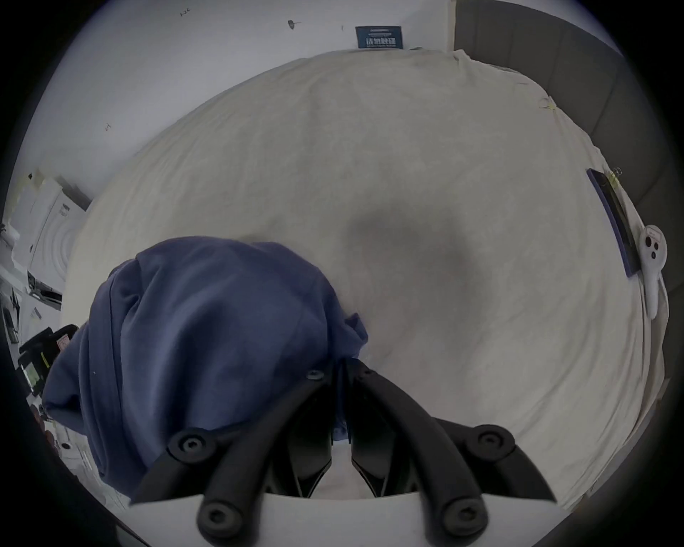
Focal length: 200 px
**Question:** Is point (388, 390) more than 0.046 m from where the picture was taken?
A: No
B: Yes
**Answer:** B

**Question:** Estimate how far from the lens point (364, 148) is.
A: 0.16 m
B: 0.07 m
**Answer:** A

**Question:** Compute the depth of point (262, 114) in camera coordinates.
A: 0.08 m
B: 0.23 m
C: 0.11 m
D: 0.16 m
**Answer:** B

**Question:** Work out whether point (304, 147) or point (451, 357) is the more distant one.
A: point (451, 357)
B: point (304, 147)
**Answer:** B

